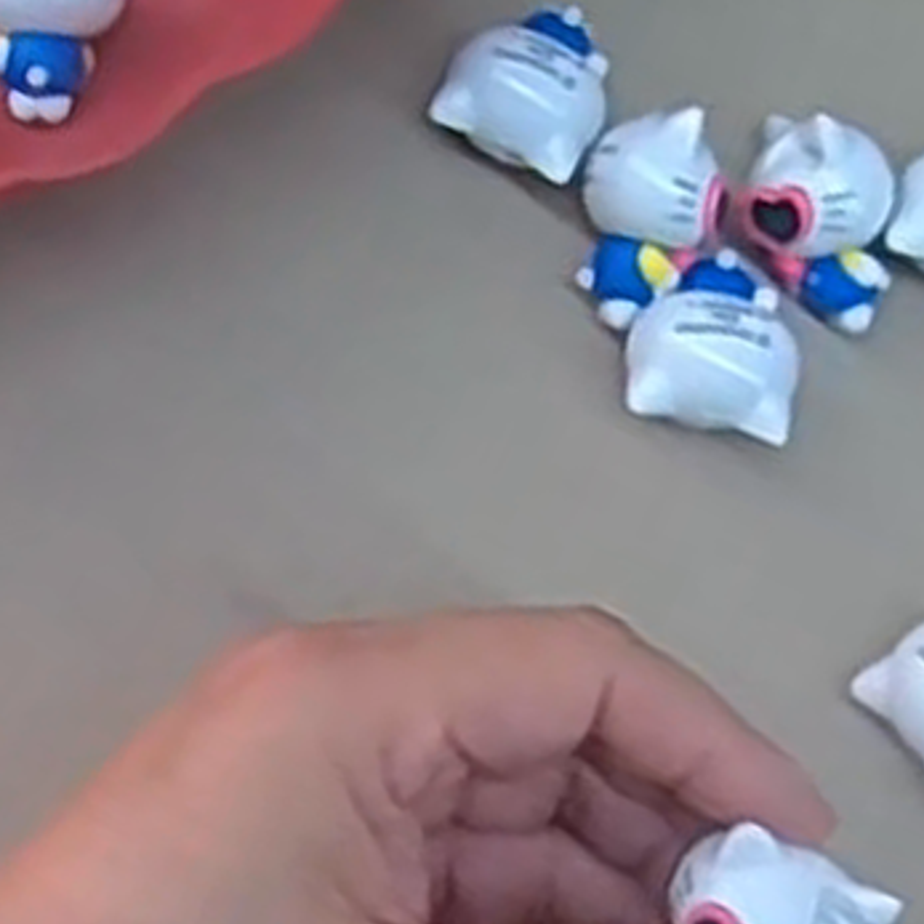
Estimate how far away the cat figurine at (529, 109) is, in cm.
33.9
